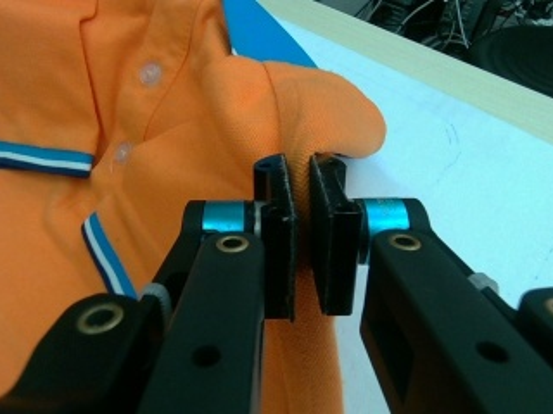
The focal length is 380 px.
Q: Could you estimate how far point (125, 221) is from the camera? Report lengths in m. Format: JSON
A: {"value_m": 0.183}
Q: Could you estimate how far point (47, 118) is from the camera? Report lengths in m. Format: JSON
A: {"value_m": 0.217}
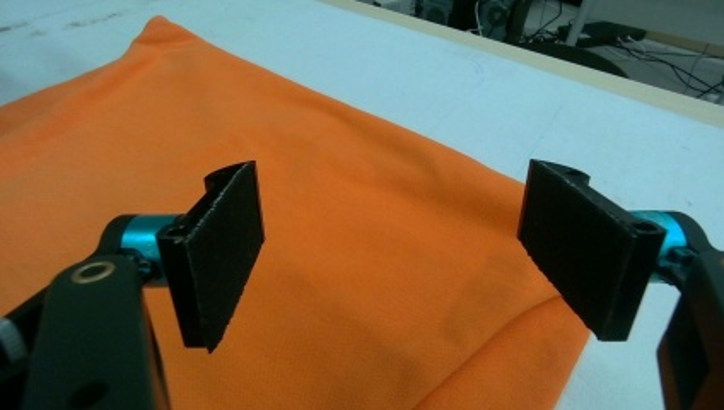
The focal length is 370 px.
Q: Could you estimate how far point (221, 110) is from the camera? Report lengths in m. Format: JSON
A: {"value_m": 0.291}
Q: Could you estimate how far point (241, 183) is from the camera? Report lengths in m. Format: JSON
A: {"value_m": 0.099}
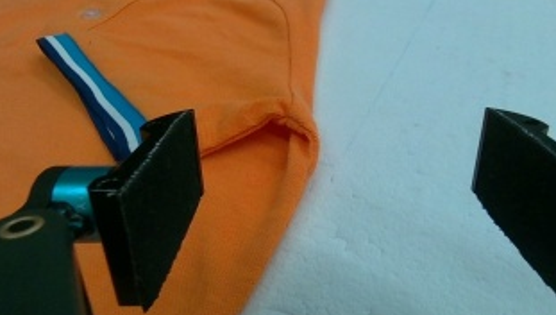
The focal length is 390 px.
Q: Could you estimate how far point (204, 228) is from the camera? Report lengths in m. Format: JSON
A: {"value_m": 0.149}
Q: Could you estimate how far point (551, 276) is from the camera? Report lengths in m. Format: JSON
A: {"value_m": 0.077}
